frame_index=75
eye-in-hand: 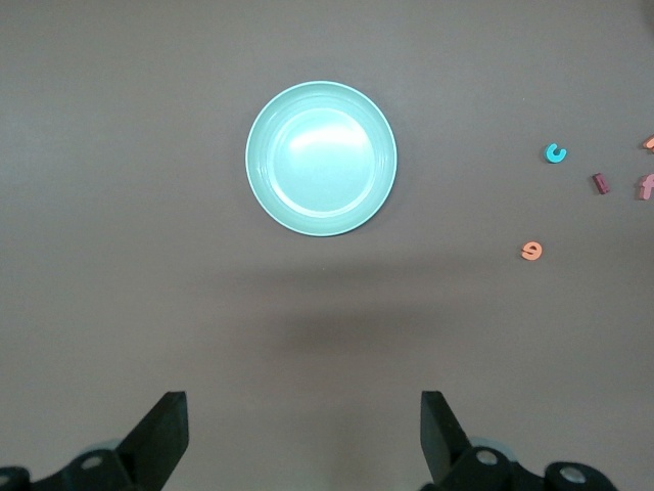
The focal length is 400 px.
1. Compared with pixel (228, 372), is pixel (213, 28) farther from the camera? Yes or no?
no
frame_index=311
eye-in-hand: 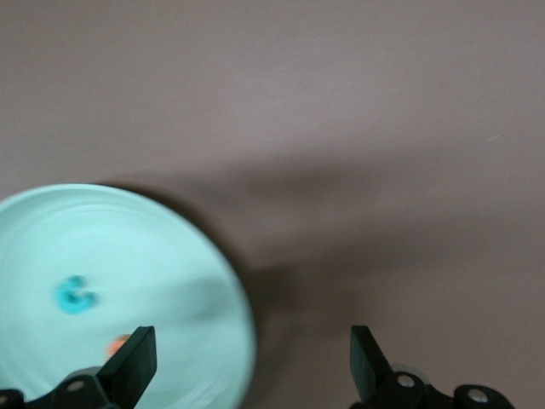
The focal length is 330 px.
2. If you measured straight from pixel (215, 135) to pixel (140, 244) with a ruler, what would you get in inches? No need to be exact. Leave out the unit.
3
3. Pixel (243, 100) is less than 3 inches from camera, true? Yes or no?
no
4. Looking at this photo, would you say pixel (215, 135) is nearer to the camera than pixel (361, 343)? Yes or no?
no
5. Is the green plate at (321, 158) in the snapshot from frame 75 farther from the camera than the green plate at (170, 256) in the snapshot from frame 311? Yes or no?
yes
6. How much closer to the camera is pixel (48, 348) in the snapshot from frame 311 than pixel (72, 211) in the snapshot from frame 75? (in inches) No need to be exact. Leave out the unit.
13
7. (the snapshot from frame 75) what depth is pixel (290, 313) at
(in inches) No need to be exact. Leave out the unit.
23
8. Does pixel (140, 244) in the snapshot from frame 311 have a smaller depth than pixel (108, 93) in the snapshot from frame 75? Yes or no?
yes
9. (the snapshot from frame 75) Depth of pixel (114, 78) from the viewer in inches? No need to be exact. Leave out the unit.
21
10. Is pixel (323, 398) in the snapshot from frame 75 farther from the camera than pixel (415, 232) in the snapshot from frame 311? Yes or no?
yes
